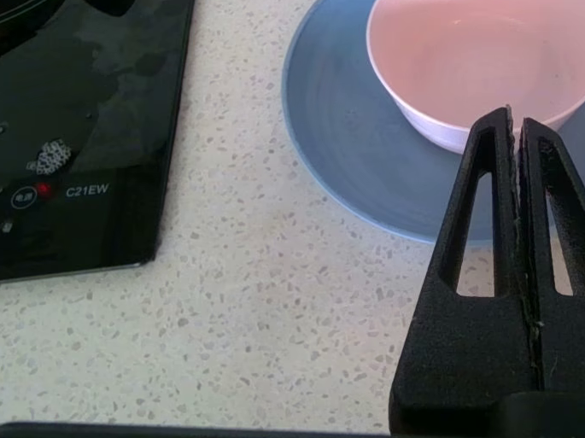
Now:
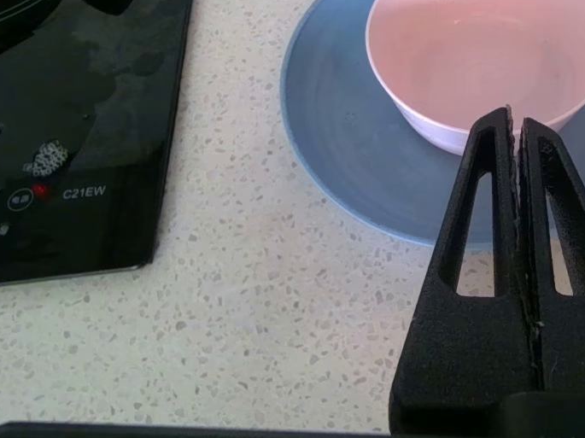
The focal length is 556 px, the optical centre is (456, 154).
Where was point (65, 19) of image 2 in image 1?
[68, 19]
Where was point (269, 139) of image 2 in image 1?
[270, 138]
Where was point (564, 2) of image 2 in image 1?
[563, 2]
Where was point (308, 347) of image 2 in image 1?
[309, 344]
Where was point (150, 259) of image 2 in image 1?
[153, 256]
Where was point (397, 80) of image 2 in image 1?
[397, 79]
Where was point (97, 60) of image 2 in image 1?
[100, 59]
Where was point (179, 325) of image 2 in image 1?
[181, 322]
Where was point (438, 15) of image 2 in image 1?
[438, 15]
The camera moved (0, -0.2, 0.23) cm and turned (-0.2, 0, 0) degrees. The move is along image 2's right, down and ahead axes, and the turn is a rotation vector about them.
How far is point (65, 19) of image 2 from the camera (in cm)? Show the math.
In image 1: (68, 19)
Lens distortion: small
Without the rotation = (68, 19) rotated by (0.2, 0, 0) degrees = (68, 17)
Parallax in x = 68 - 65 = 3 px, too small to triangulate
Depth by eye ≈ 33.7 cm
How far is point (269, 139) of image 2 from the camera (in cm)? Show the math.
In image 1: (270, 138)
Lens distortion: small
Without the rotation = (270, 138) rotated by (0.2, 0, 0) degrees = (270, 136)
Parallax in y = 136 - 139 = -3 px, too small to triangulate
Depth by eye ≈ 30.2 cm
